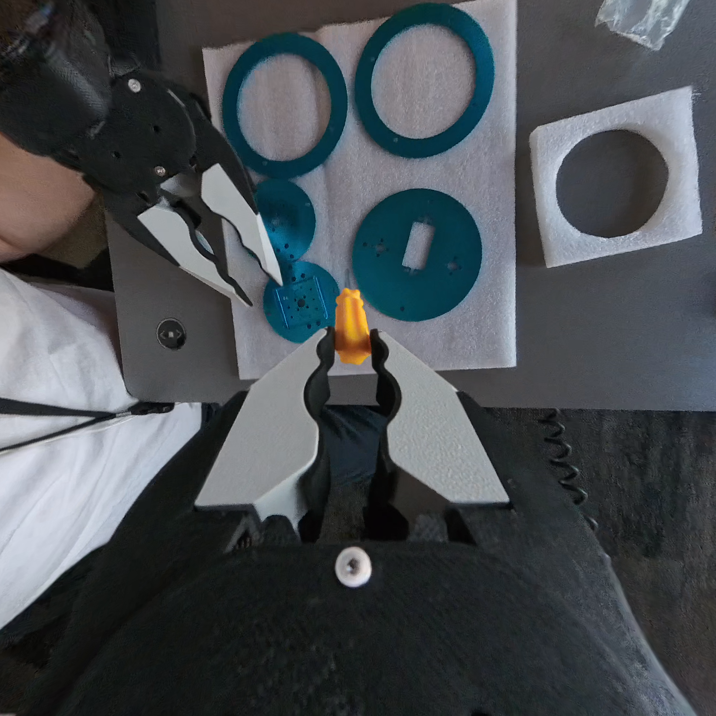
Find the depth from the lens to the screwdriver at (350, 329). Approx. 6 in.
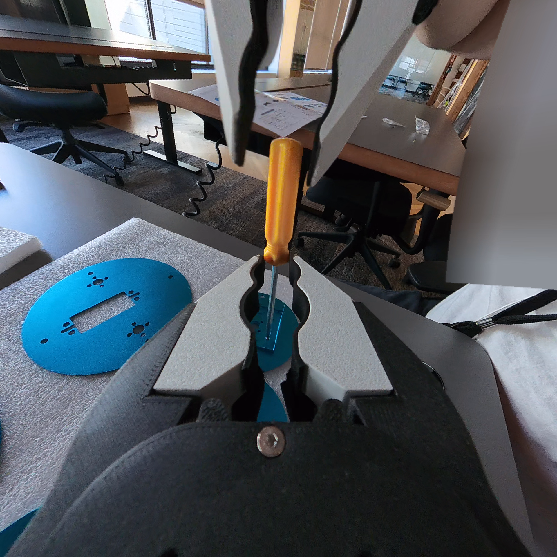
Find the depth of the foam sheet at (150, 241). Approx. 11 in.
